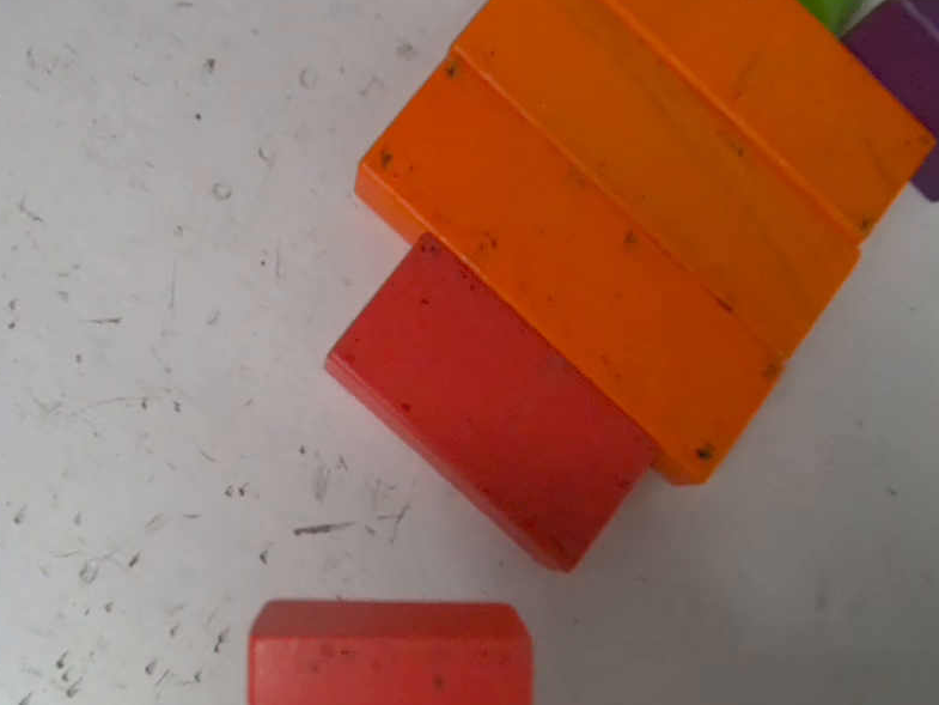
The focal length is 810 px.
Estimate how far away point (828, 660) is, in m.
0.17
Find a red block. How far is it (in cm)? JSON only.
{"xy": [389, 690], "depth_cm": 8.2}
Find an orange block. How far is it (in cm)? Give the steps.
Pixel: (469, 176)
Endpoints: (399, 116), (742, 429)
Size in the image = sqrt((742 - 399)^2 + (429 - 116)^2) = 464 px
Actual size ≈ 8.8 cm
Depth = focal length * actual size / size in the image = 810 * 8.8 / 464 = 15.4 cm
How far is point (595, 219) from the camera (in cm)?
15.9
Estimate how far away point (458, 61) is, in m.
0.16
